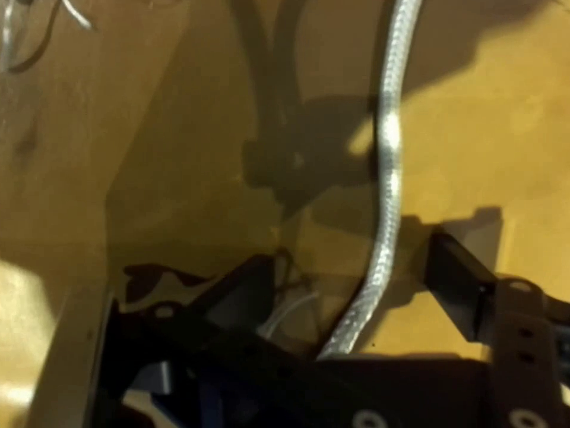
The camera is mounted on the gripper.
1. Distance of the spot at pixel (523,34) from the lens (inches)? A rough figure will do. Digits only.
5
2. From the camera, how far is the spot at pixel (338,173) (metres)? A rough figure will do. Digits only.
0.14
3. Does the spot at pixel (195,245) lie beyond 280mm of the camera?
no
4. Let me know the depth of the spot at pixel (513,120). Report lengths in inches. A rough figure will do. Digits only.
6
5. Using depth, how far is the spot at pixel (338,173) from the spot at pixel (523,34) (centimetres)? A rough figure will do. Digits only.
7
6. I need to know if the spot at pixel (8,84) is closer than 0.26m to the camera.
yes
